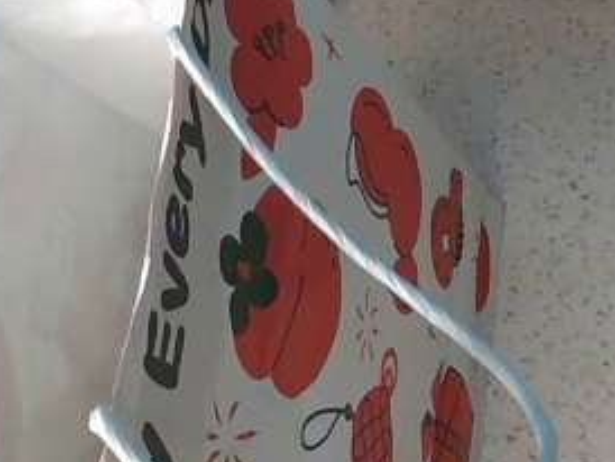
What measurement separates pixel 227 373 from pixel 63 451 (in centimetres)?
14.4

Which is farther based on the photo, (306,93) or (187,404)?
(306,93)

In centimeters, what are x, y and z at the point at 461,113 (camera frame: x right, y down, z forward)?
(7.2, -5.5, 44.2)

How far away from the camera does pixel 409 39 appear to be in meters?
0.472

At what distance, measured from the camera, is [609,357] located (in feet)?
1.205

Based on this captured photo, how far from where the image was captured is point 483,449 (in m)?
0.378

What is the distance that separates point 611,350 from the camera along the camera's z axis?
1.207ft

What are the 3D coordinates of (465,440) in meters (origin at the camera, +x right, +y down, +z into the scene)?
(0.065, 0.086, 0.360)

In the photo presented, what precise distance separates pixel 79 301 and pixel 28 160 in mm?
59

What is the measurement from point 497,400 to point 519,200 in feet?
0.300

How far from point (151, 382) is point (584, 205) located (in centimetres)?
27.6

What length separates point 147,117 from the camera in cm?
35.0

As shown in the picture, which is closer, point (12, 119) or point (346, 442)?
point (346, 442)

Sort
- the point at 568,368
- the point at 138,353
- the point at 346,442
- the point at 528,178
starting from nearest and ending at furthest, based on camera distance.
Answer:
the point at 138,353 → the point at 346,442 → the point at 568,368 → the point at 528,178

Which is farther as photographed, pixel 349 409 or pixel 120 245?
pixel 120 245

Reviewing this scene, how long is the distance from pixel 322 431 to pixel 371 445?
0.033 m

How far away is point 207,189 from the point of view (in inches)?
7.72

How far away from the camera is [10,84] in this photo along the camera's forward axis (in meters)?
0.300

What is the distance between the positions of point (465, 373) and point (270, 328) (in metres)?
0.160

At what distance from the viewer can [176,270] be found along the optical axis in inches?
7.00

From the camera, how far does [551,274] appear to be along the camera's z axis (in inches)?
15.41

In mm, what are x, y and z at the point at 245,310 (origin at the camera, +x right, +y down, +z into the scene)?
(-15, 20, 216)

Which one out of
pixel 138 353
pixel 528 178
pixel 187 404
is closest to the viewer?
pixel 138 353
